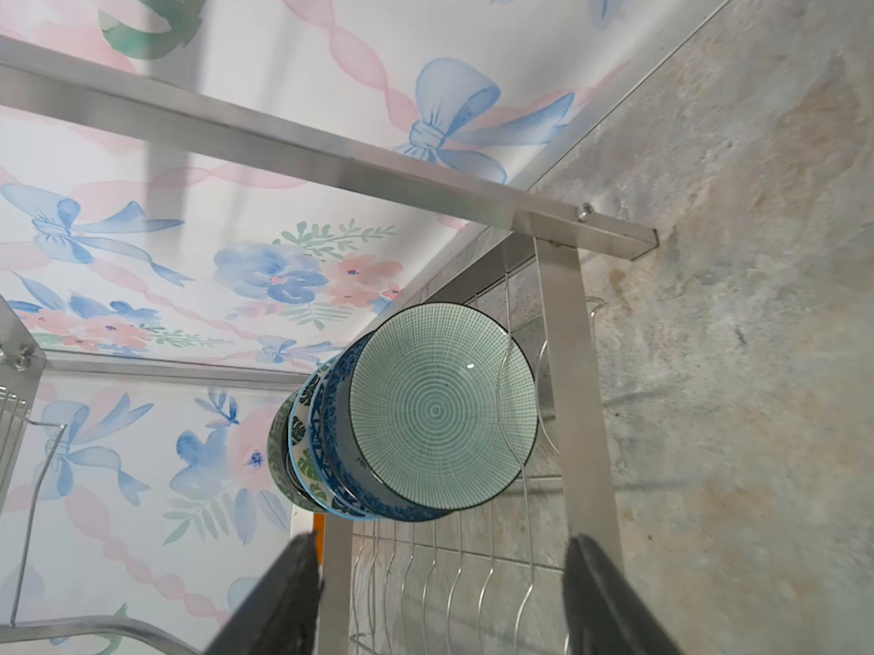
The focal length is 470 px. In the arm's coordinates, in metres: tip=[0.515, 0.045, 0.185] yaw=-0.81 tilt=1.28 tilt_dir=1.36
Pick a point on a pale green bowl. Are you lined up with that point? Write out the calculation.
Pale green bowl: at (440, 401)
Spot straight below the gripper: (852, 544)
Offset right in the image ≈ -0.154 m
Offset up in the image ≈ 0.072 m
Image right, in the arm's axes = (cos(yaw), sin(yaw)) = (cos(-0.81), sin(-0.81)) = (0.689, -0.724)
Image up, in the arm's axes = (-sin(yaw), cos(yaw)) = (0.724, 0.689)
Move = offset right × image right + offset up × image up = -0.154 × (0.689, -0.724) + 0.072 × (0.724, 0.689) = (-0.054, 0.161) m
Goal = tip + move = (0.515, 0.045) + (-0.054, 0.161) = (0.461, 0.206) m
Distance to move = √((-0.054)² + 0.161²) = 0.170 m
Lined up (within 0.02 m)? 0.170 ≥ 0.02, so no
